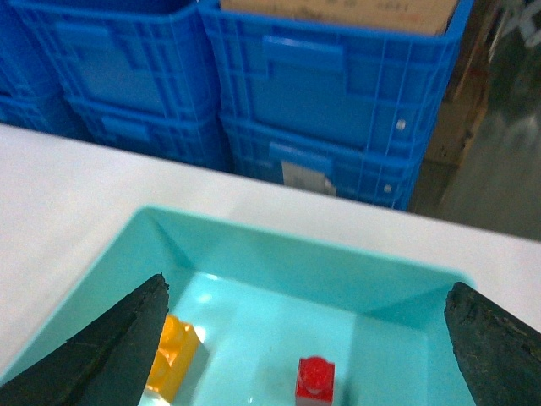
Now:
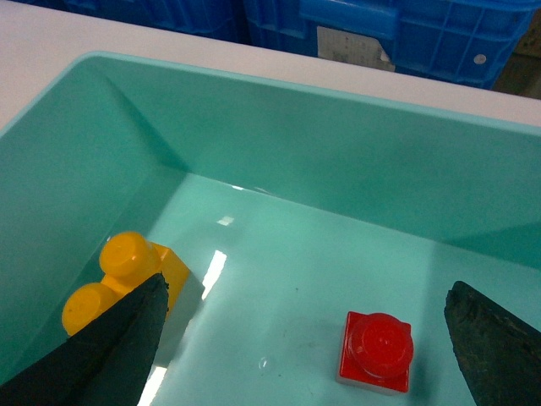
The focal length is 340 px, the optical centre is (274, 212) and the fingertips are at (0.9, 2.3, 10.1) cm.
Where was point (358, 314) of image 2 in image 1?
[304, 358]
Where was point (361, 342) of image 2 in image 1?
[305, 373]
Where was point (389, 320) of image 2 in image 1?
[320, 359]
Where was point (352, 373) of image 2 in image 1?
[301, 393]
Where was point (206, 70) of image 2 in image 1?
[215, 218]
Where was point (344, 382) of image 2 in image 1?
[298, 402]
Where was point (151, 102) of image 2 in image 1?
[177, 232]
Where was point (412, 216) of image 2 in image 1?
[342, 299]
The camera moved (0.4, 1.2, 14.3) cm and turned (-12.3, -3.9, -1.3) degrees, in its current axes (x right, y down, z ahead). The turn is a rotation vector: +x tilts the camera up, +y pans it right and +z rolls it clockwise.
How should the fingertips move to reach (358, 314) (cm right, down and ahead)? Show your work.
Match in image 1: (304, 358)
Lens distortion: small
Corrected for the turn = (304, 358) rotated by (12.3, 3.9, 1.3) degrees = (323, 279)
Shift in x = 323 - 358 = -35 px
Pixels from centre = 323 - 274 = 49 px
Depth = (focal length * move right - pixels from centre * move ahead) / shift = (340 * 0.4 - 49 * 14.3) / (-35) = (136 - 700.7) / (-35) = -564.7 / (-35) = 16.1 cm
Right of the camera = (x - centre x) * depth / focal length = (358 - 274) * 16.1 / 340 = 4.0 cm
Down from the camera = (y - centre y) * depth / focal length = (314 - 212) * 16.1 / 340 = 4.8 cm
Offset = (right, down, depth) - fingertips = (4.0, 4.8, 16.1) - (0.9, 2.3, 10.1) = (3.1, 2.5, 6.0) cm
If I closed now, would that point be between the fingertips? no
